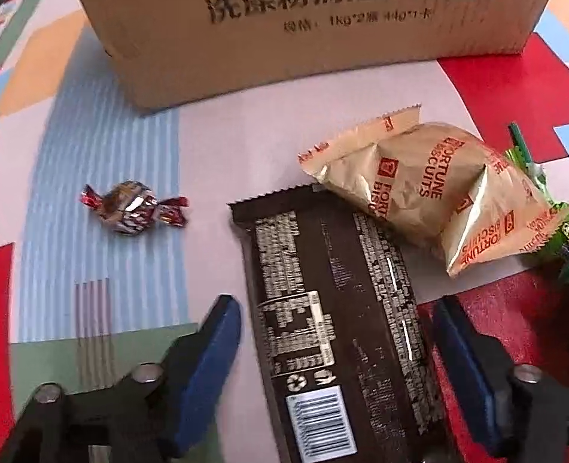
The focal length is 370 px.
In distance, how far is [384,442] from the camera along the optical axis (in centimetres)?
9.9

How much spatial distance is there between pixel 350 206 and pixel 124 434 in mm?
103

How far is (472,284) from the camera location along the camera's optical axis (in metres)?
0.128

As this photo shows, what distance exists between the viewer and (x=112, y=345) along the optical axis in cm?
13.8

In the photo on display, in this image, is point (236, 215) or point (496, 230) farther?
point (236, 215)

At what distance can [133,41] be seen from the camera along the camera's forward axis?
0.138 m

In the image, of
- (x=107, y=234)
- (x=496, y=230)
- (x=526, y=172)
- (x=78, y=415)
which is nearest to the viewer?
(x=78, y=415)

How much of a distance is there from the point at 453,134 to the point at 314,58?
8.9 cm

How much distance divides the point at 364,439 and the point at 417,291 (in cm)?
5.9

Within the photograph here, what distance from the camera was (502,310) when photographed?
122mm

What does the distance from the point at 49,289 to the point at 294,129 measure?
14.4 centimetres

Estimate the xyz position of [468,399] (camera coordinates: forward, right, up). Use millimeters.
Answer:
(78, 45, -44)

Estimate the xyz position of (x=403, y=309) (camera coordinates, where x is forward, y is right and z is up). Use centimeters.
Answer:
(11.5, 3.8, -2.6)

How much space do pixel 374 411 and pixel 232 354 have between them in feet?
0.157

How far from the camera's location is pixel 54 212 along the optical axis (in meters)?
0.169

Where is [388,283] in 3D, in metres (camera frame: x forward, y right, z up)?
(0.119, 0.034, -0.017)

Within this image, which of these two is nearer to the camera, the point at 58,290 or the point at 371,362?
the point at 371,362

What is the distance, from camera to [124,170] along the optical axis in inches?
6.82

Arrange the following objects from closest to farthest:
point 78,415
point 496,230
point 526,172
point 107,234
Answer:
point 78,415 < point 496,230 < point 526,172 < point 107,234

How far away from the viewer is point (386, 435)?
0.100 m

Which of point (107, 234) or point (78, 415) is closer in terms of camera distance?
point (78, 415)

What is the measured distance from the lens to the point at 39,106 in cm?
21.0

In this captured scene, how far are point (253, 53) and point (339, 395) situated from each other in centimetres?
14.8
